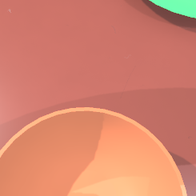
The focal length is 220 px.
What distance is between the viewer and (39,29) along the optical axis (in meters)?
0.272

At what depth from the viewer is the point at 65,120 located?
183mm

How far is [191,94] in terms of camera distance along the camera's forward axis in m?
0.243

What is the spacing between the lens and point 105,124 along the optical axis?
0.187 m

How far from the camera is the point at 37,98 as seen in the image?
0.237m

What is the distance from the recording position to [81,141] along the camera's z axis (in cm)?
20.1
